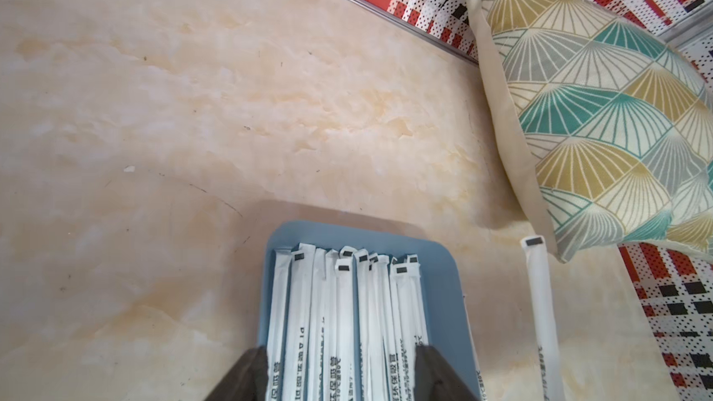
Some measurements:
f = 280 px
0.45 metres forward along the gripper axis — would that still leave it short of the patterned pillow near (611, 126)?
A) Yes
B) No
B
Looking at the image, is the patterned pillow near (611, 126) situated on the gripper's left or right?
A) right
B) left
A
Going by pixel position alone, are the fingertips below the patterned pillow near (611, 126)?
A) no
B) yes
B
